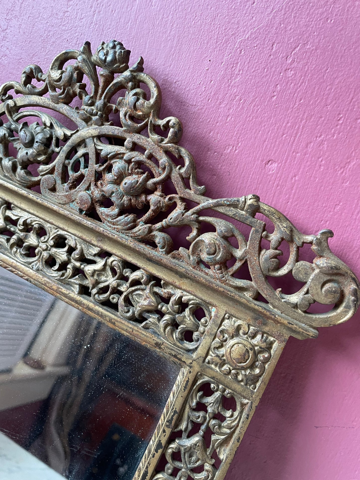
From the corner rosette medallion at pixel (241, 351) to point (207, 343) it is 0.9 inches.
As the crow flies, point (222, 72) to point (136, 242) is 5.1 inches.
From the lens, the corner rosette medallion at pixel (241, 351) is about 12.5 inches away.
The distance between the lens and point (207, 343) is 12.9 inches.
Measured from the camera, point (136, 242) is 13.3 inches away.
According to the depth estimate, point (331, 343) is 12.9 inches from the camera.
